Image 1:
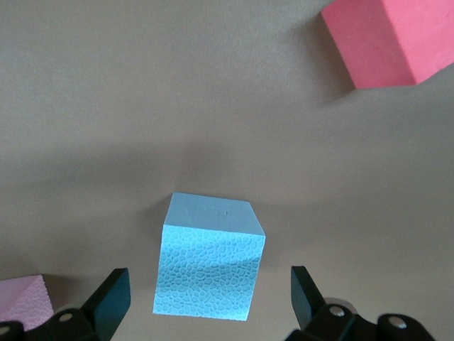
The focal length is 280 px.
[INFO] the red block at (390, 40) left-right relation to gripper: right
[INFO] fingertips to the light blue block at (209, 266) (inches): 0.3
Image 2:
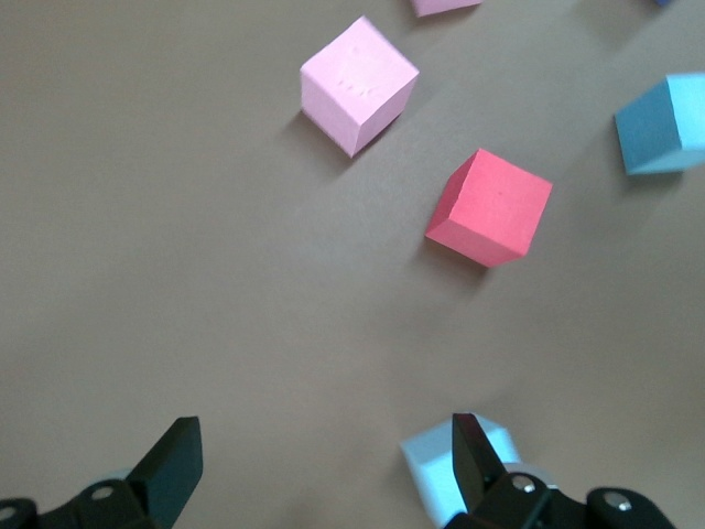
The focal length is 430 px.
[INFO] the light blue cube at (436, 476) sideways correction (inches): right by 2.5
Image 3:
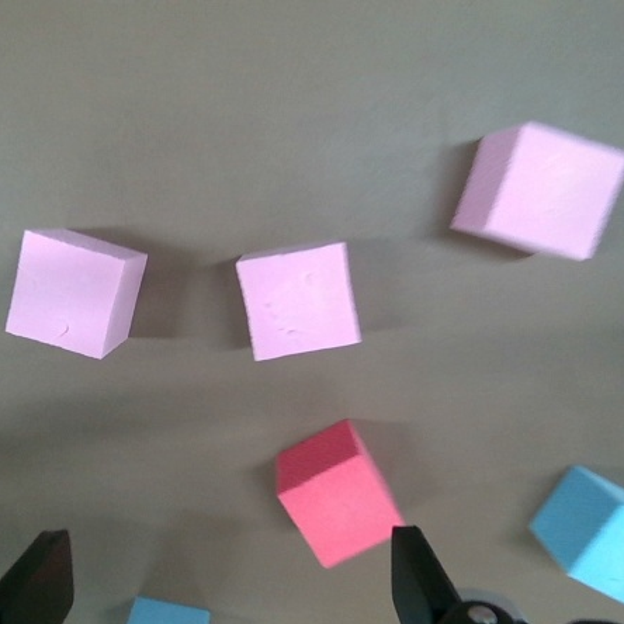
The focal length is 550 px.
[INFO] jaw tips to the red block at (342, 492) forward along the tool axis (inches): 6.8
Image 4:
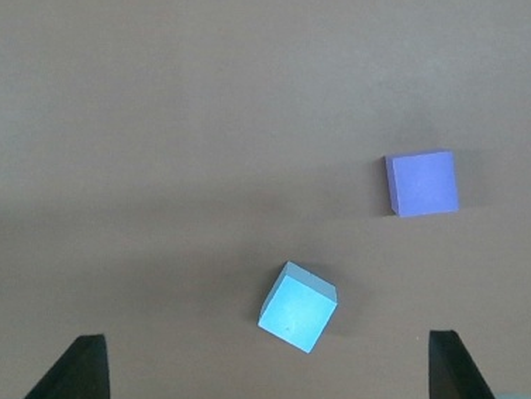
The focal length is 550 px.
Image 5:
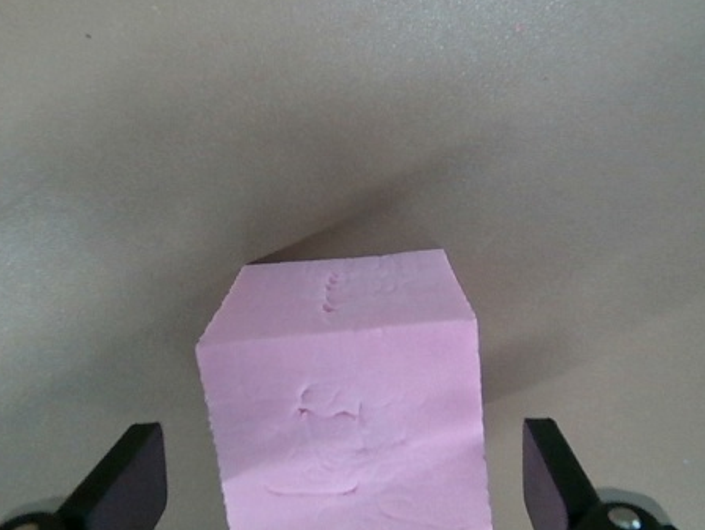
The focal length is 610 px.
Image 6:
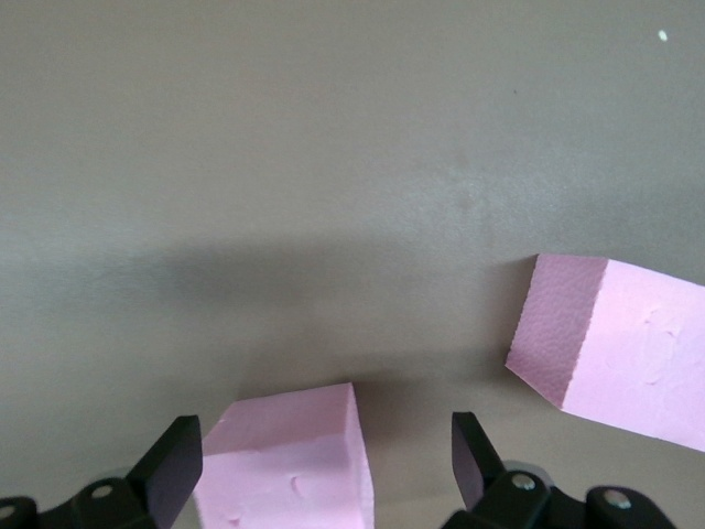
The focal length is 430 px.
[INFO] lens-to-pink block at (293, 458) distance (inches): 6.4
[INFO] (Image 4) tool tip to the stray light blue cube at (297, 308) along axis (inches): 14.4
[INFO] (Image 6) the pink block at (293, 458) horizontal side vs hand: left
